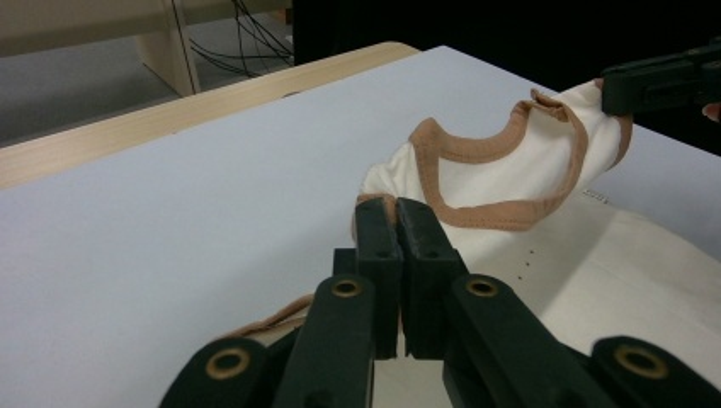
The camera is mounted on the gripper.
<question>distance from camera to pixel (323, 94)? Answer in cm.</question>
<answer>41.2 centimetres.</answer>
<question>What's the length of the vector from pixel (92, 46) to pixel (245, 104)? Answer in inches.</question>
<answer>88.8 inches.</answer>
